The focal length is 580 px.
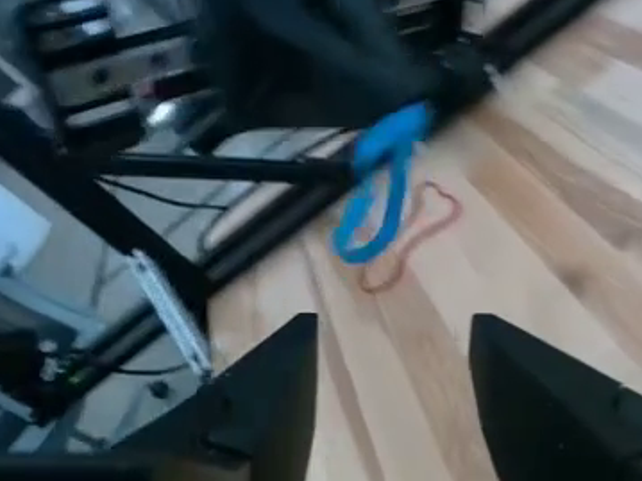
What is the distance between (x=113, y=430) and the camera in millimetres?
1979

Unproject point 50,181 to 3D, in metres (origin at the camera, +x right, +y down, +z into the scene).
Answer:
(-0.269, -0.059, 0.589)

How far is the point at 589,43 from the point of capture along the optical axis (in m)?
0.568

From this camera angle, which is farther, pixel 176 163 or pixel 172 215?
pixel 172 215

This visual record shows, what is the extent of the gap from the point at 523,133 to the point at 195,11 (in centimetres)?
42.6

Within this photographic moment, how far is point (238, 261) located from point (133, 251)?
11.9 centimetres

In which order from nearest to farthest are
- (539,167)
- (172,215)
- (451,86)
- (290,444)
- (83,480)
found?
(83,480), (290,444), (539,167), (451,86), (172,215)

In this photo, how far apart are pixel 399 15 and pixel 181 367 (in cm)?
50.9

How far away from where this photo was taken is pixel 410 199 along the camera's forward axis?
1.929ft

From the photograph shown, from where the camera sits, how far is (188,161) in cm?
61.2

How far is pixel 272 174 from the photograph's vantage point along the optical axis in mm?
639

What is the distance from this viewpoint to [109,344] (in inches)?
29.25

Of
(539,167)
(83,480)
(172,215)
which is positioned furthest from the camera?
(172,215)

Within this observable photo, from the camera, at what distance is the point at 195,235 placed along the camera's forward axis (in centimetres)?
75.4

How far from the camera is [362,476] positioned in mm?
412

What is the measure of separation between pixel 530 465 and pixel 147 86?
179 mm

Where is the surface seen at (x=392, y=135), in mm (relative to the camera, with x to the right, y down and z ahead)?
(21, -31, 168)

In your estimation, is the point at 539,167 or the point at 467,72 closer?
the point at 539,167

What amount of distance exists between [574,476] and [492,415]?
0.025 metres

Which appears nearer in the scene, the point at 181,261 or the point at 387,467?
the point at 387,467

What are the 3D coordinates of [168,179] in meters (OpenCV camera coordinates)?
(-0.158, -0.064, 0.614)

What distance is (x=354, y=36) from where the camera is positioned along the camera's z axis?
18.8 centimetres
